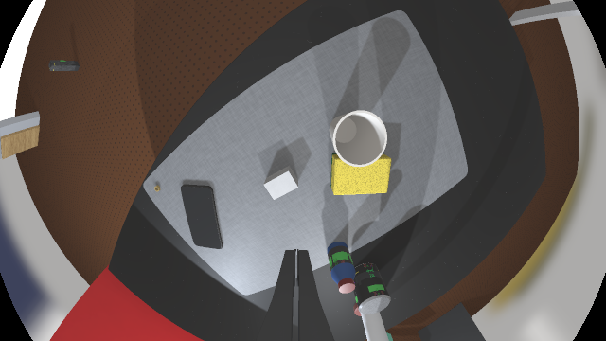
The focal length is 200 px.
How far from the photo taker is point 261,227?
1.283 ft

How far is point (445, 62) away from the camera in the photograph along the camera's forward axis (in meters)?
0.291

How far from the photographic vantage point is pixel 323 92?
31.3cm

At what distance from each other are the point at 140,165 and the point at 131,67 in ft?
2.144

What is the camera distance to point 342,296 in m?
0.474

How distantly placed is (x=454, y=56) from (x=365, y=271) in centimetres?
51.9

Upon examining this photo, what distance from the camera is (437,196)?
382 millimetres

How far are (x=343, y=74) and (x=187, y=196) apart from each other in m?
0.375

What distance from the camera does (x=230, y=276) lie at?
439mm

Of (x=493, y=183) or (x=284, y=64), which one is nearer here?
(x=284, y=64)

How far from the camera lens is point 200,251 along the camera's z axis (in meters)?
0.413

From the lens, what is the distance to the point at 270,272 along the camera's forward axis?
43.3cm

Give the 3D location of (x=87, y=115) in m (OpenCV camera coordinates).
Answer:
(-1.718, -0.442, 0.862)

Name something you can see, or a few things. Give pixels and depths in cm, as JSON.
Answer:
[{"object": "phone", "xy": [202, 215], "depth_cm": 37.1}, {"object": "cup", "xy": [358, 137], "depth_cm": 31.9}, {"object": "block", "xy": [281, 183], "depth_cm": 32.7}, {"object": "bottle", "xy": [341, 266], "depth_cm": 33.5}, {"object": "sponge", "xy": [360, 176], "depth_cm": 32.2}, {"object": "can", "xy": [370, 289], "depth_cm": 35.1}]

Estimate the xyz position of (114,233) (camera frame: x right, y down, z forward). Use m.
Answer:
(-1.775, 0.592, 1.198)

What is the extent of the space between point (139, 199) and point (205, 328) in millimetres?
590

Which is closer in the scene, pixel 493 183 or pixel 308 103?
pixel 308 103

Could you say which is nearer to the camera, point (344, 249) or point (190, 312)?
point (344, 249)
